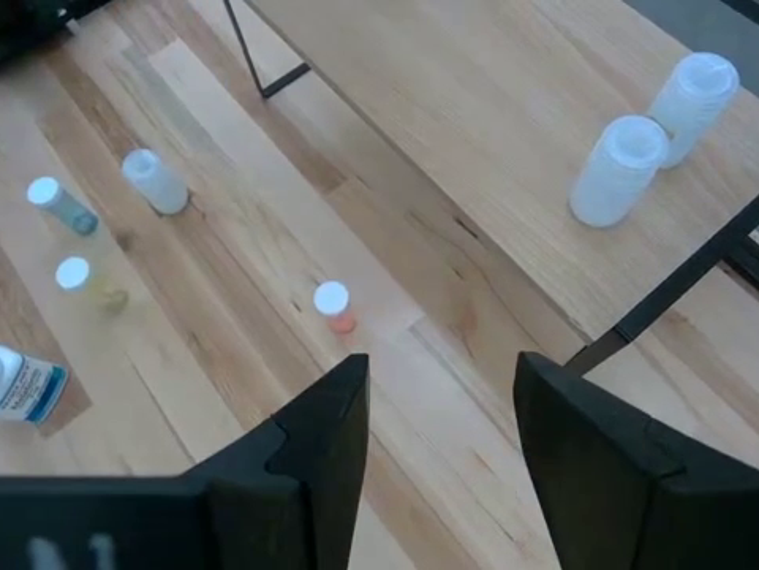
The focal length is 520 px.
(1) Would pushing the white bottle near [3, 385] to the right, as seen from the camera, move it toward the small orange bottle near [331, 300]?
Solution: Yes
(2) Relative to the white bottle near [3, 385], is steering to the left a move toward or away from it?
Solution: Toward
